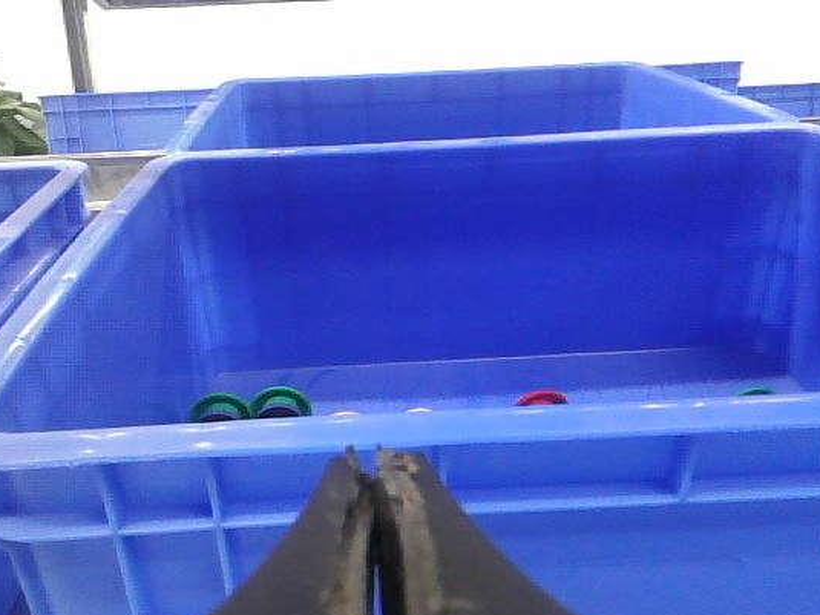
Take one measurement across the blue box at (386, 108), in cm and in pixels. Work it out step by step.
Actual size ≈ 42.8 cm
Opposite edges: (190, 117), (723, 93)
Size in the image = √((723 - 190)² + (117 - 93)²) = 534 px
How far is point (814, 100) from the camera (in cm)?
151.6
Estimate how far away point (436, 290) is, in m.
0.52
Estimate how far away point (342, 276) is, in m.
0.52
